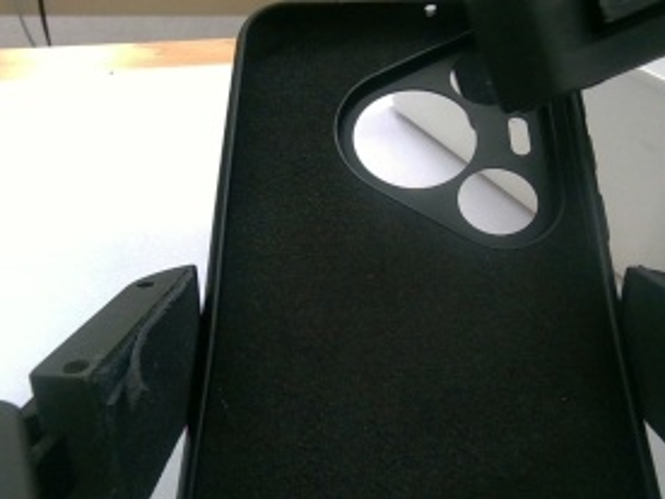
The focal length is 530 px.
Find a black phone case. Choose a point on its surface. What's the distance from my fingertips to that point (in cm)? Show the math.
Where the fingertips would meet: at (401, 298), depth ~ 11.2 cm
Black phone case: at (415, 447), depth ~ 8.2 cm
Ahead = object depth - fingertip depth = 8.2 - 11.2 = -3.0 cm
Right of the fingertips ~ 0.0 cm
Down from the fingertips ~ 2.3 cm
Distance = sqrt(ahead**2 + right**2 + down**2) = sqrt((-3.0)**2 + 0.0**2 + 2.3**2) = 3.8 cm
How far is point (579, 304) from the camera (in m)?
0.09
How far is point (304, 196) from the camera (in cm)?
10.4
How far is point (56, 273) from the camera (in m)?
0.21
